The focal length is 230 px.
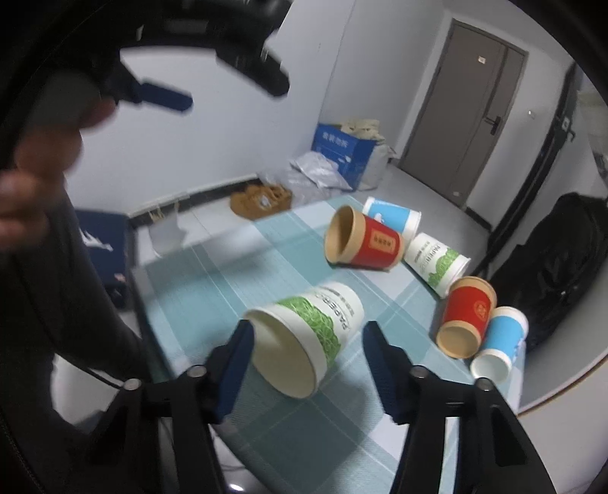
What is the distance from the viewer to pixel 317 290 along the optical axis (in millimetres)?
172

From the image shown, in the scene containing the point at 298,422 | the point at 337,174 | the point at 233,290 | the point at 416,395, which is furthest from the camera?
the point at 337,174

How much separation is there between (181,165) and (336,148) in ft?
2.63

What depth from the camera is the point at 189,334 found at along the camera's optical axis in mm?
169

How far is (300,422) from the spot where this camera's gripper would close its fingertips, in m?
0.08

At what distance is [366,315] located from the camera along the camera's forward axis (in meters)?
0.23

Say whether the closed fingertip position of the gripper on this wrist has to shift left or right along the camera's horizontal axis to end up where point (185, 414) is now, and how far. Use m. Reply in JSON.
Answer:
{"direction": "left", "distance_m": 0.038}

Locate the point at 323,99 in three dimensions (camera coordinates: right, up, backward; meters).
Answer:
(0.081, 0.900, -1.054)

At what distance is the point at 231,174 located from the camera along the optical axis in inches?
39.76

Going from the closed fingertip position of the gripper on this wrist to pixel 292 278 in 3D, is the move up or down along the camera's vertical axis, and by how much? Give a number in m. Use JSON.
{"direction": "up", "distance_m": 0.021}

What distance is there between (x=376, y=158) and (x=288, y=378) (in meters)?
1.44

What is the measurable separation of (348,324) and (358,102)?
5.348 feet

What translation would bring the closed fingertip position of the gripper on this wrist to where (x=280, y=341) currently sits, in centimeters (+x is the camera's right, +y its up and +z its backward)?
(-1.8, -1.0, -0.7)

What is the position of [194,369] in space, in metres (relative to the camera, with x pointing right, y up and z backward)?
(-0.042, -0.039, -0.072)

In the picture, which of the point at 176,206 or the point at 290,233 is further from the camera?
the point at 176,206

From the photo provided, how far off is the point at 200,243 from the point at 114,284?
45.1 cm

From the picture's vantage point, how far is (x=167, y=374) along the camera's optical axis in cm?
14.7

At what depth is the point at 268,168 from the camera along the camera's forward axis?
1.14 m

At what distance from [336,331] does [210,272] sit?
0.14 metres

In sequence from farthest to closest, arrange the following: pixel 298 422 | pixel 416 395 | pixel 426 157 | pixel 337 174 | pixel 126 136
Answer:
pixel 426 157 > pixel 337 174 > pixel 126 136 > pixel 298 422 > pixel 416 395

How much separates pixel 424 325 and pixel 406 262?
109 mm

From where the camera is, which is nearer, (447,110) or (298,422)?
(298,422)

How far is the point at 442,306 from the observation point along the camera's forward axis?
27.6cm

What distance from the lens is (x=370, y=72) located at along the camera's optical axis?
1.13 metres

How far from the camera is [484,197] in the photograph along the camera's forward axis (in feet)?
5.71

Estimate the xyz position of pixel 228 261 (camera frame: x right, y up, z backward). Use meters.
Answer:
(-0.085, 0.002, -0.238)

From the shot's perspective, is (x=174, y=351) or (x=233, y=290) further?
(x=233, y=290)
